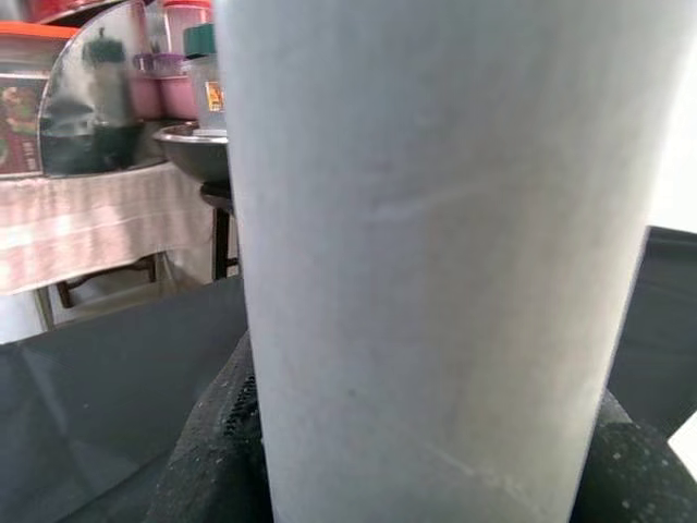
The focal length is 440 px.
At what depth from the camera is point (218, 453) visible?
2.46 inches

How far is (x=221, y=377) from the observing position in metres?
0.075

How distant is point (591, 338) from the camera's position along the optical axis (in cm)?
5.5

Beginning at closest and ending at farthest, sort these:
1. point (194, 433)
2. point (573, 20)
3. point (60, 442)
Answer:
point (573, 20) < point (194, 433) < point (60, 442)

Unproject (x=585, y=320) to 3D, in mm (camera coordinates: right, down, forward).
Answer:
(28, 8, 53)

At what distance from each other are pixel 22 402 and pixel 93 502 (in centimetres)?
10.5

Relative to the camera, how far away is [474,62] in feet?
0.135

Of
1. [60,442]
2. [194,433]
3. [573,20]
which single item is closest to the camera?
[573,20]

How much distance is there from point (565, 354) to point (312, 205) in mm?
36

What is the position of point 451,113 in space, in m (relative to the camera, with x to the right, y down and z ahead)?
(0.010, -0.014, 0.043)

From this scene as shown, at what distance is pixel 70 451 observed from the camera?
0.791 feet

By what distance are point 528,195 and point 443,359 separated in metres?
0.021

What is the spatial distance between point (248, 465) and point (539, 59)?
0.204 feet

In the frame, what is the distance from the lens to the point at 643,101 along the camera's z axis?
0.146ft

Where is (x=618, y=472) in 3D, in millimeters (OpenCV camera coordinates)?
(38, 30, 62)

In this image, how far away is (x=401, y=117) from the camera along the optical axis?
4.4 cm

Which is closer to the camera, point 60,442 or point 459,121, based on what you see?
point 459,121

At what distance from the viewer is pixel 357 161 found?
0.151 ft

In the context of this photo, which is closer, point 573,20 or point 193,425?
point 573,20

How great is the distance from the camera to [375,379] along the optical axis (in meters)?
0.054

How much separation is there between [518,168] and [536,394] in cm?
2.9
